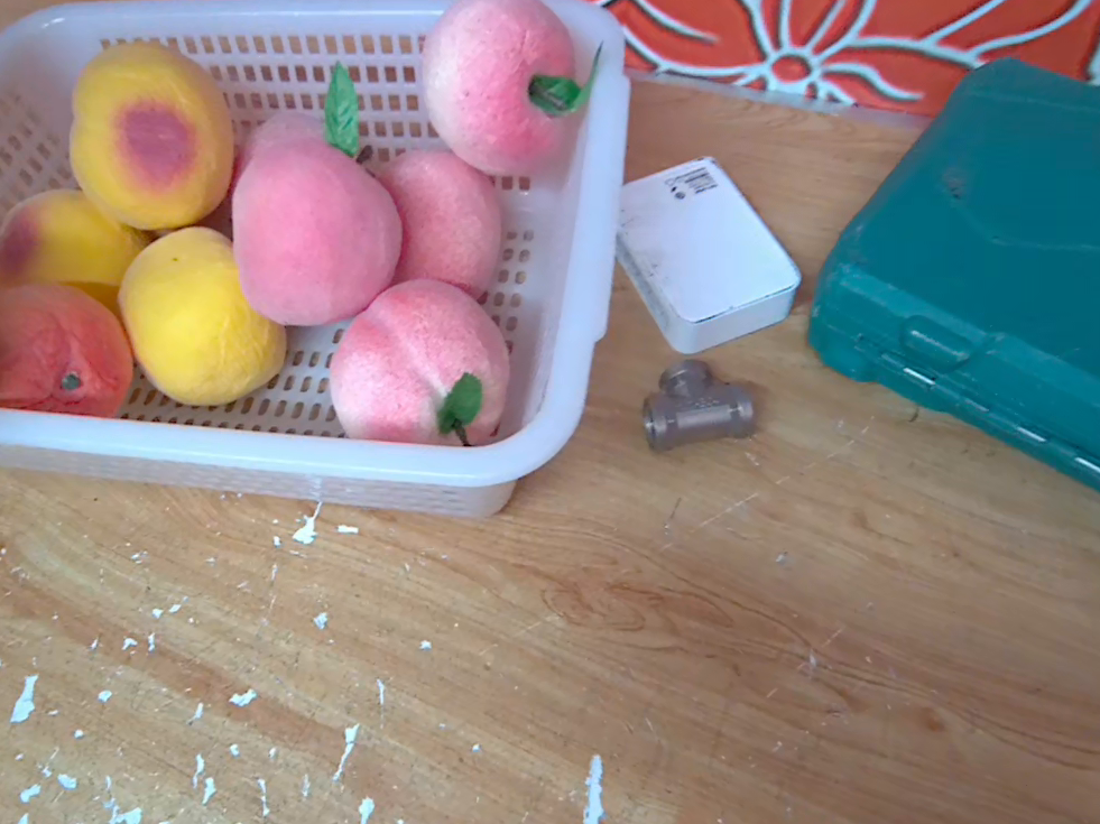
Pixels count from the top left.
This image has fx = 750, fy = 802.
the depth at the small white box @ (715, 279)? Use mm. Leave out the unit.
388
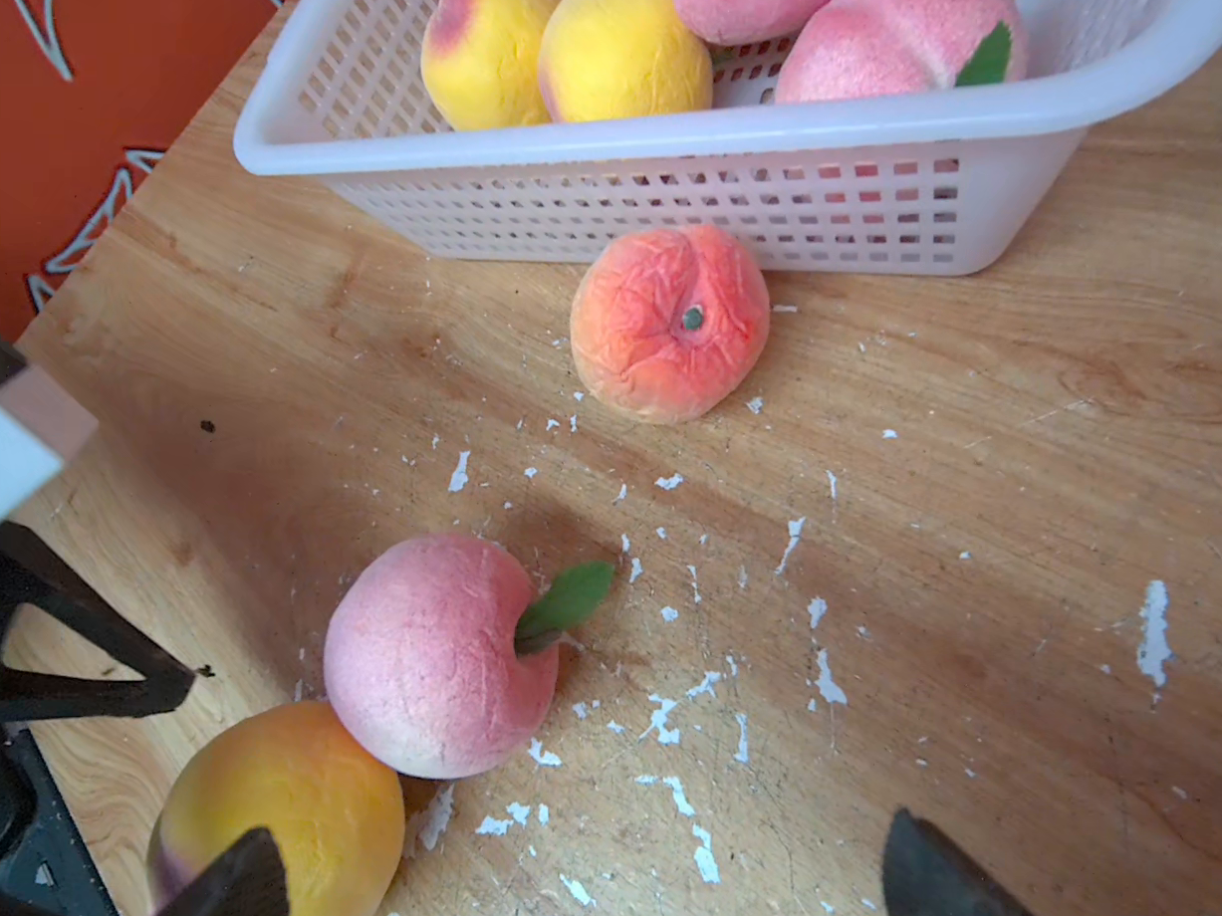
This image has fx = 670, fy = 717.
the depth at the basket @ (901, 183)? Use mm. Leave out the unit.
199
